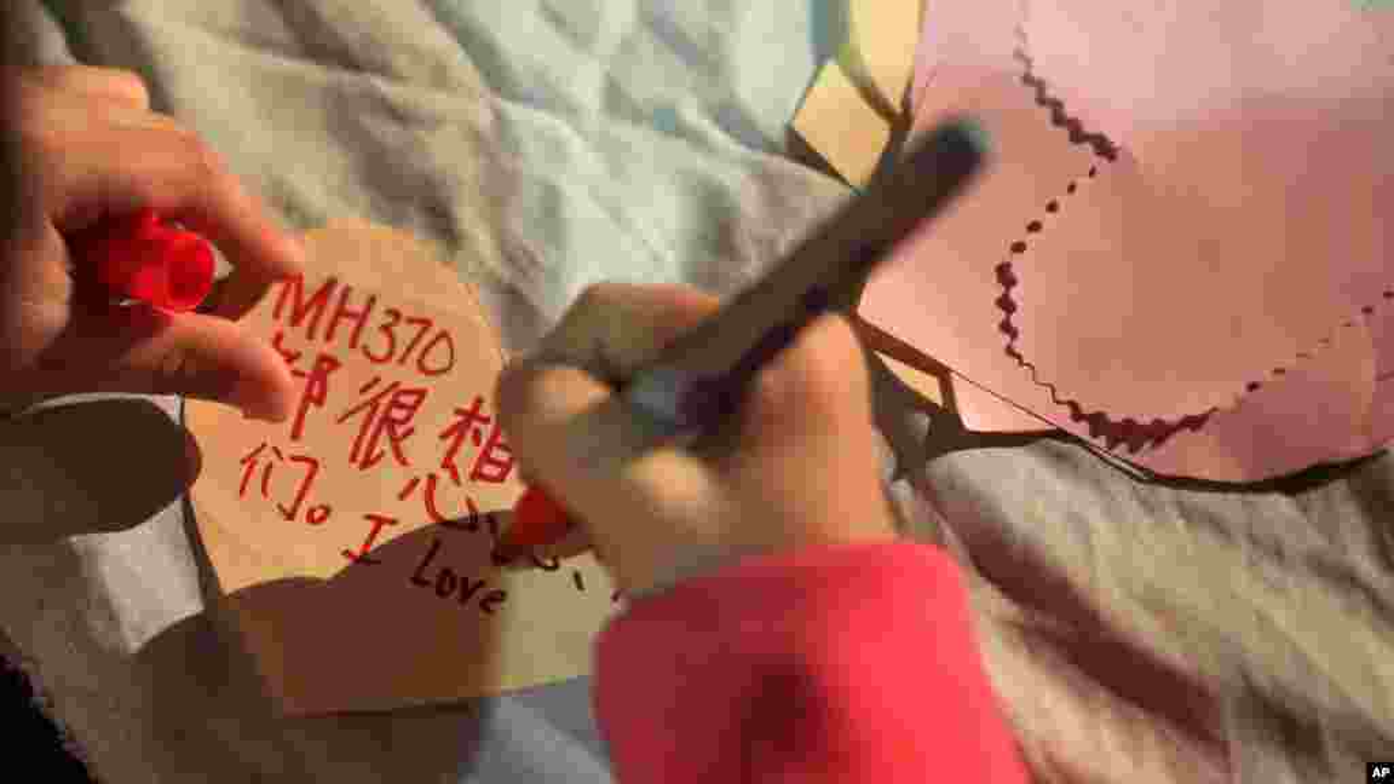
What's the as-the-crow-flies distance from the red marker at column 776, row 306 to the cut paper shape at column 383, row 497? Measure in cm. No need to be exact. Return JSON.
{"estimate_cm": 14}
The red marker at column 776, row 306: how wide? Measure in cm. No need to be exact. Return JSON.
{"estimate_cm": 1}
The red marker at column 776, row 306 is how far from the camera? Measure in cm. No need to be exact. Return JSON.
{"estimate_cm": 36}
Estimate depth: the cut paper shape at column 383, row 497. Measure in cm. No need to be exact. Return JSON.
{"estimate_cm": 47}
